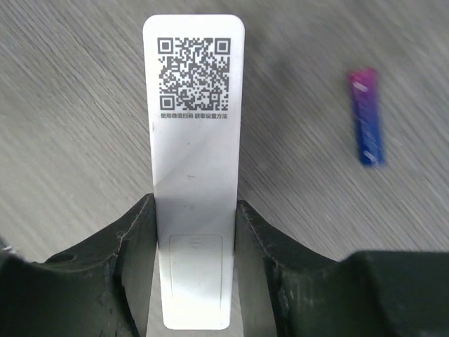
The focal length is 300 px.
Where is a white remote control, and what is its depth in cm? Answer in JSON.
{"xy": [193, 42], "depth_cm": 10.3}
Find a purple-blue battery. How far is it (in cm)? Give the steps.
Pixel: (363, 77)
Edges: (361, 69), (371, 166)
Size in pixels = √((371 − 361)² + (166 − 69)²) = 98 px
Actual size ≈ 4.3 cm
Distance from the camera = focal length × actual size ÷ size in pixels = 300 × 4.3 ÷ 98 = 13.2 cm
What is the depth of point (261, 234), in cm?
9.6
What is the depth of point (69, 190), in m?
0.199
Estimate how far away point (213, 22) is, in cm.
10.1
